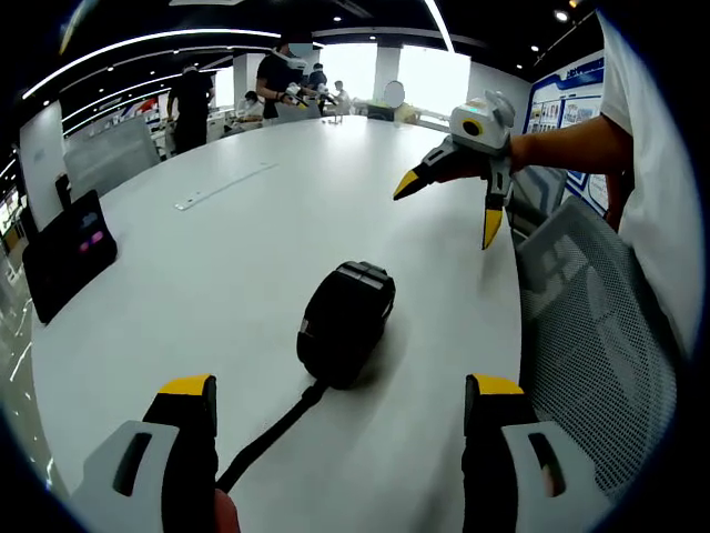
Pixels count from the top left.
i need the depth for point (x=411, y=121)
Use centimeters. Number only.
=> 192.9
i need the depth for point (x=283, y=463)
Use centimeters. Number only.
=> 12.5
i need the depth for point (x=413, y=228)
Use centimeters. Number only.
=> 36.4
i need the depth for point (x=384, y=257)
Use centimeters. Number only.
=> 30.4
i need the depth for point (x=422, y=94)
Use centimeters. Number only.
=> 387.7
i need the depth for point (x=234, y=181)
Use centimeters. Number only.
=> 47.6
